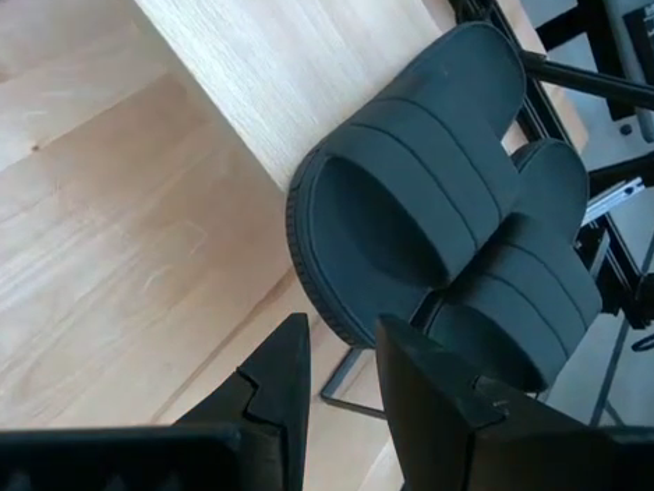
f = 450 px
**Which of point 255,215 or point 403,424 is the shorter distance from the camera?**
point 403,424

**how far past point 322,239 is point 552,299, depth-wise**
~4.5 cm

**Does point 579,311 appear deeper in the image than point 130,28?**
no

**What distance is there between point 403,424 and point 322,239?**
~13.0 cm

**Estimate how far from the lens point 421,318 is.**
~23.7 cm

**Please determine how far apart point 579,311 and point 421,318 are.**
~10.1 cm

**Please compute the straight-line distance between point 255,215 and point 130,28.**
~17.7 cm

